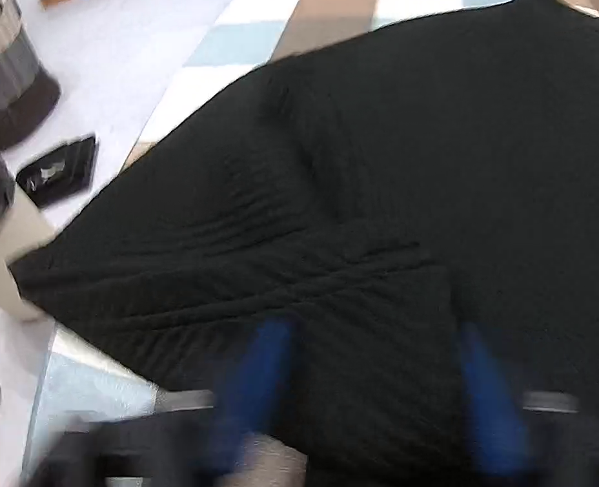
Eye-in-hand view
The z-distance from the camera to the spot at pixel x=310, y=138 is 17.4 cm.
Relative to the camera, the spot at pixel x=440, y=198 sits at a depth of 14.6 cm.
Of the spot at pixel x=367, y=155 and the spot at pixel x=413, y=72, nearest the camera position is the spot at pixel x=367, y=155.
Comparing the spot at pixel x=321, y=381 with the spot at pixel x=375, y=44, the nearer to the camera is the spot at pixel x=321, y=381.
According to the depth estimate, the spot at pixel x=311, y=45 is 24.1 cm from the camera.
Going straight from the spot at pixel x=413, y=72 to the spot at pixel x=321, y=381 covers 16.2 cm.
